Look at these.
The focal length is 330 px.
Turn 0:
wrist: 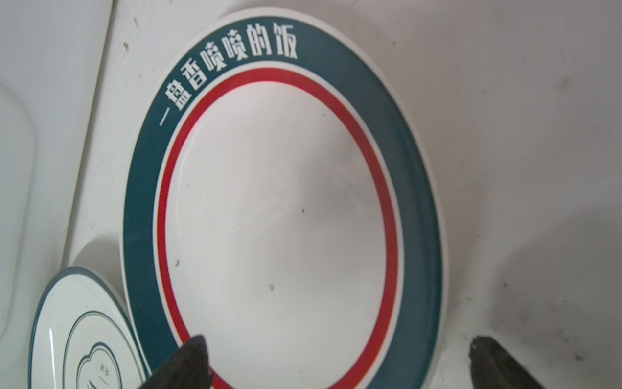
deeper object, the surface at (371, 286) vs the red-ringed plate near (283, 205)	The red-ringed plate near (283, 205).
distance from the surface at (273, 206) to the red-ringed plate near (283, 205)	0.6cm.
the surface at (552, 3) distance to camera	8.7cm.
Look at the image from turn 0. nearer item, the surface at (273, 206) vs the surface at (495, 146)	The surface at (495, 146).
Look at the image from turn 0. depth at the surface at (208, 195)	18.1cm.
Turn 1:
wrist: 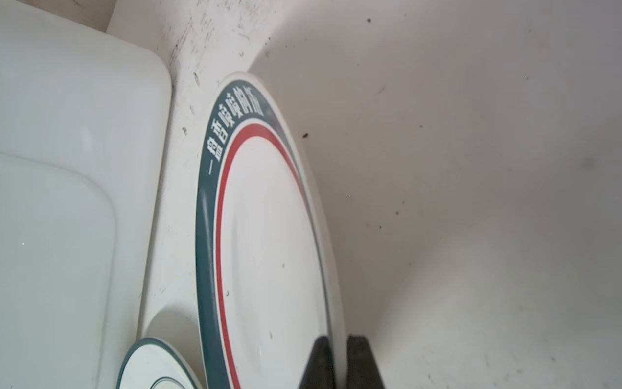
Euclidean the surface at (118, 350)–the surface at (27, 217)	14.1cm.
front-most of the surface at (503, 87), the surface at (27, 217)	The surface at (503, 87).
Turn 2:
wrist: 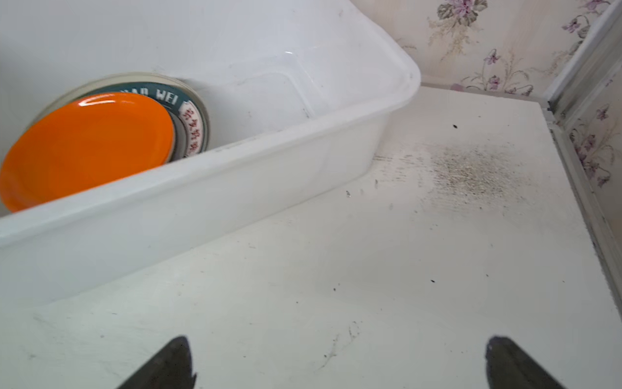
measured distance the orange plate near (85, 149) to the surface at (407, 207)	35.5cm.
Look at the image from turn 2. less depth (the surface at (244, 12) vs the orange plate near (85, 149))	The orange plate near (85, 149).
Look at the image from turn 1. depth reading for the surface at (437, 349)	12.9cm.
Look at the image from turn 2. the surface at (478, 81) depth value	52.9cm.
